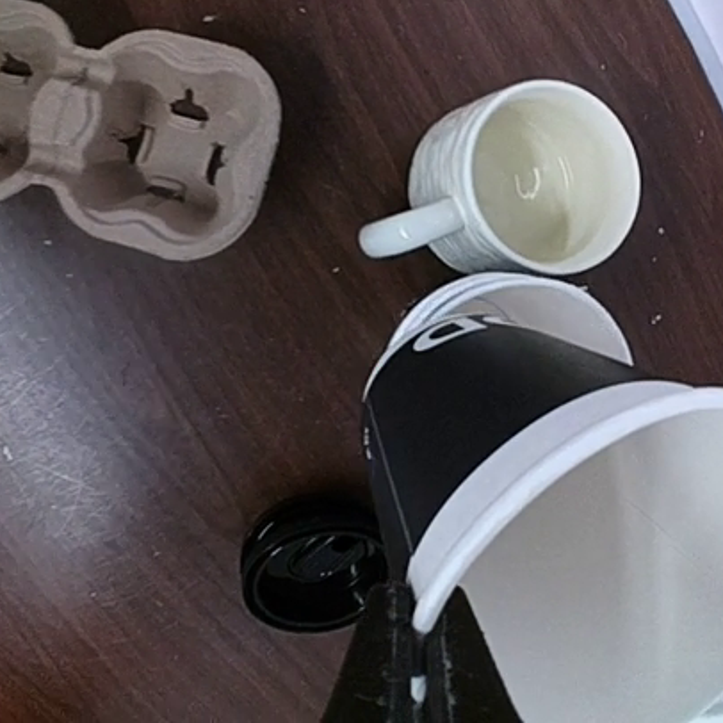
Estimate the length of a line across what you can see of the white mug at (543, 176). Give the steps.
Physical size ≈ 11.8 cm
Edge pixels: (409, 174), (639, 179)
Size in pixels = sqrt((639 - 409)^2 + (179 - 174)^2) = 230 px
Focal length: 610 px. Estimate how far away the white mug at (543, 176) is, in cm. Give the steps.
Depth = focal length * physical size / size in pixels = 610 * 11.8 / 230 = 31.3 cm
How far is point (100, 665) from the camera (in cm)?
30.4
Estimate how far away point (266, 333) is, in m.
0.321
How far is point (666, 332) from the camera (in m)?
0.387
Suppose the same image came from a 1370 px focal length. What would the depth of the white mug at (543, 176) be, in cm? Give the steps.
Depth = focal length * physical size / size in pixels = 1370 * 11.8 / 230 = 70.3 cm
